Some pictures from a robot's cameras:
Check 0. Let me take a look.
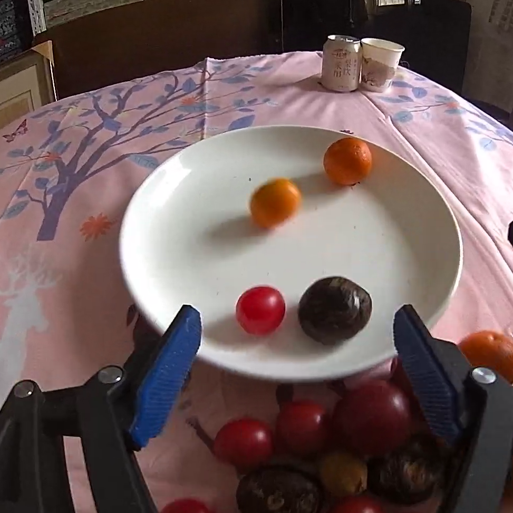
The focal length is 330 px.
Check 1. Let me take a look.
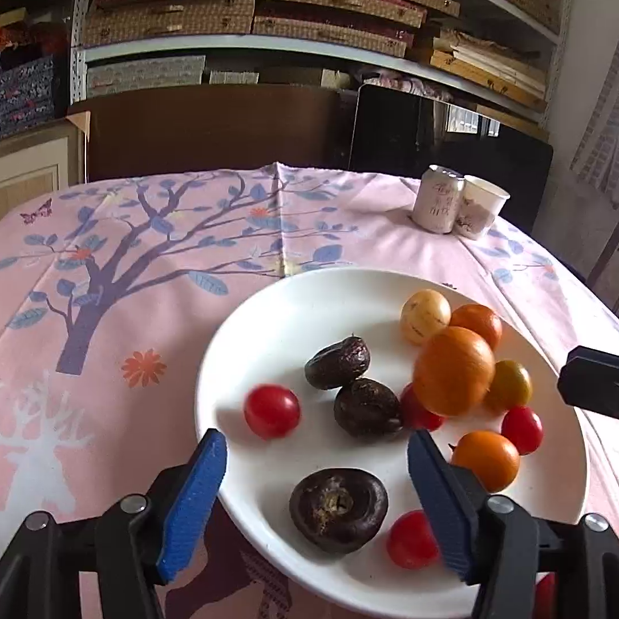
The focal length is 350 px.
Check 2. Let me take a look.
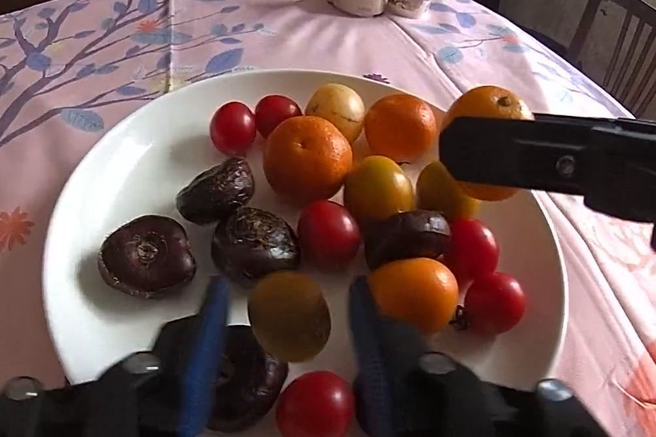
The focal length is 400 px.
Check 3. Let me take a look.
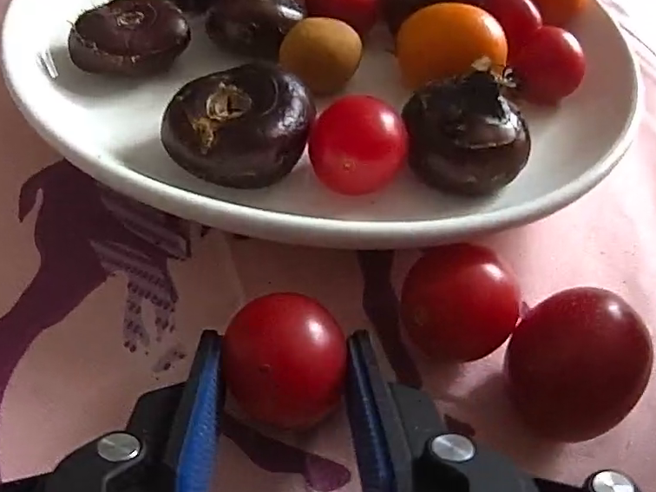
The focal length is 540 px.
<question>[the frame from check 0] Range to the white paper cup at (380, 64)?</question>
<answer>Around 18.6 inches.</answer>
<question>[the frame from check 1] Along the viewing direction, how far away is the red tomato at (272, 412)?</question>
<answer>6.9 inches from the camera.</answer>
